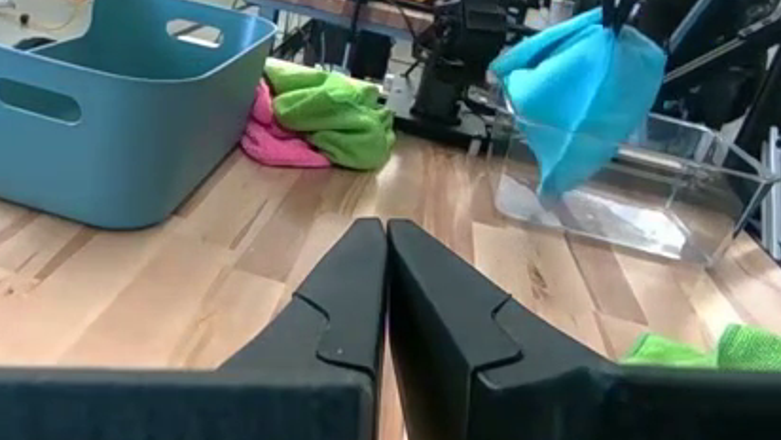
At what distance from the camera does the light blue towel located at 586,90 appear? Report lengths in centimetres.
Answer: Around 52.7 cm.
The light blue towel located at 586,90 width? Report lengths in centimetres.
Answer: Close to 13.7 cm.
